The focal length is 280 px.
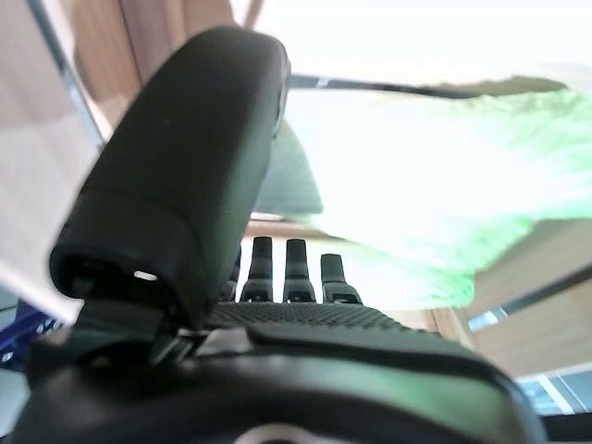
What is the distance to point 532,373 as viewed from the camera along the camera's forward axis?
28.0 cm

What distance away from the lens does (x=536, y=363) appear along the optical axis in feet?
0.909

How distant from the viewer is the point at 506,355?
308mm

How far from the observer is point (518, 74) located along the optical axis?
6.19 inches

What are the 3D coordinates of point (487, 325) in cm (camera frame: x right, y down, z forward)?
(25.7, 12.4, 33.1)

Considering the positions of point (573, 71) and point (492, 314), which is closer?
point (573, 71)

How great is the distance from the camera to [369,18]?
0.139 metres

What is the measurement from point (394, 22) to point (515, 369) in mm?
366

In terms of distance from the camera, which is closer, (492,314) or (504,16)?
(504,16)

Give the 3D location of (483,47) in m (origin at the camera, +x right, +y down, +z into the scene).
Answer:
(0.113, -0.094, 0.147)

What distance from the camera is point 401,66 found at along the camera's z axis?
15.8 cm

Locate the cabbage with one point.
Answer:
(444, 177)

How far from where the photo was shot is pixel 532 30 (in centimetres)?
13.7

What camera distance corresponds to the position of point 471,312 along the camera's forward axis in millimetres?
353

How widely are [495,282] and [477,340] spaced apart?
0.082 m

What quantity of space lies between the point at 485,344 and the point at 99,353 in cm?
42.3

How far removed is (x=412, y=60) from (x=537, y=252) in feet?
0.818
